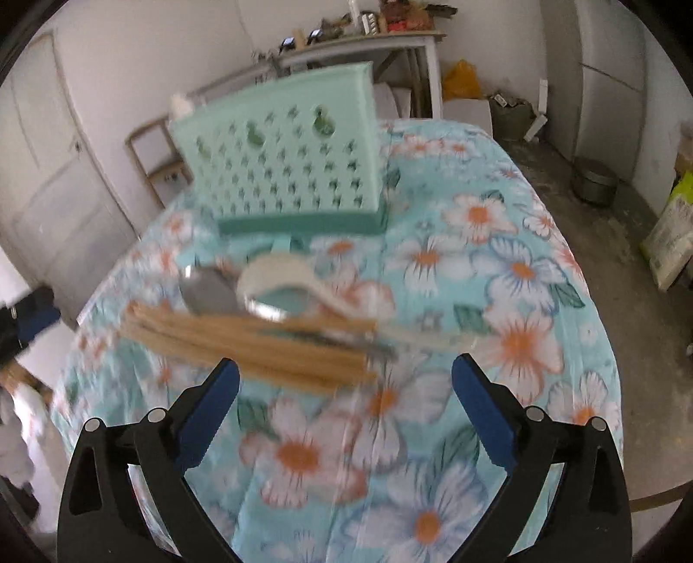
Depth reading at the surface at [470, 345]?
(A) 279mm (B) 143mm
B
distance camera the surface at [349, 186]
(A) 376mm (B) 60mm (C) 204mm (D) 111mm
C
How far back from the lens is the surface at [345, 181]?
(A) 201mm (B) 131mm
A
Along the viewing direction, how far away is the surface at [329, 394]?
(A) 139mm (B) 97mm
A
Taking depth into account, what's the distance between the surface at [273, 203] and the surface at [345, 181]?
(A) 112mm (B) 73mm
B
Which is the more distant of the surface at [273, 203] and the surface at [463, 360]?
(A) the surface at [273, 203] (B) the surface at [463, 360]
A
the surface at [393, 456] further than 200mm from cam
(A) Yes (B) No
B
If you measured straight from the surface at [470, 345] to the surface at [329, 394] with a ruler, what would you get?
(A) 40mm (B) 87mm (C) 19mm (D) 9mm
B
